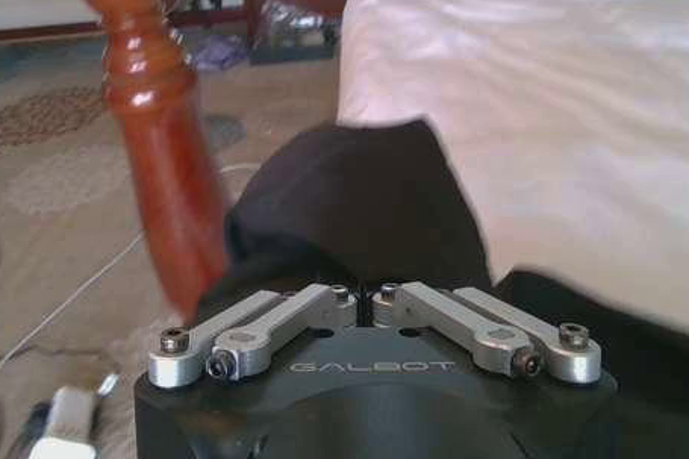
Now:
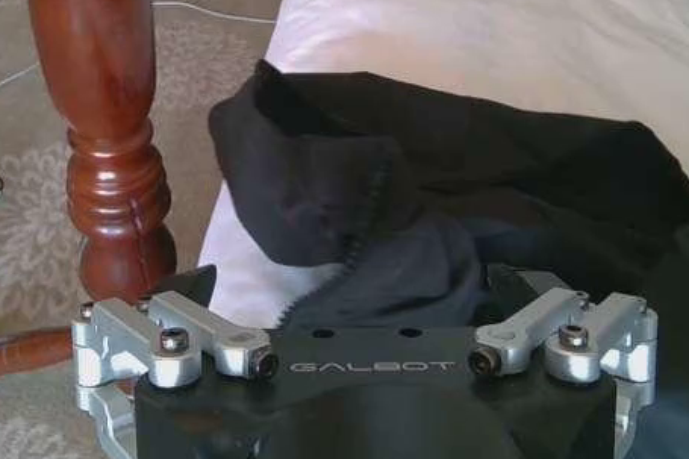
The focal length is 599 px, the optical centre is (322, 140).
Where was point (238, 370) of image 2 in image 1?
moved
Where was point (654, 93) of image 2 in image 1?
[671, 194]
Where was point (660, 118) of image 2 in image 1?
[680, 217]
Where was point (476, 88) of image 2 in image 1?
[510, 225]
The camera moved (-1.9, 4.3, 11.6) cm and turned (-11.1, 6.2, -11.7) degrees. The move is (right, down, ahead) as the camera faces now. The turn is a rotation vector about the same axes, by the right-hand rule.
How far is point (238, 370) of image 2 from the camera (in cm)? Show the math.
Same point in image 1: it moved, so can't triangulate
Depth by eye ≈ 14.2 cm
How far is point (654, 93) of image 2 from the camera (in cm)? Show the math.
Same point in image 1: (671, 194)
Lens distortion: small
Without the rotation = (671, 194) rotated by (11.1, -6.2, 11.7) degrees = (581, 138)
Parallax in x = 581 - 654 = -73 px
Pixels from centre = 581 - 322 = 259 px
Depth = (focal length × move right - pixels from centre × move ahead) / parallax = (599 × (-1.9) - 259 × 11.6) / (-73) = (-1138.1 - 3004.4) / (-73) = -4142.5 / (-73) = 56.7 cm
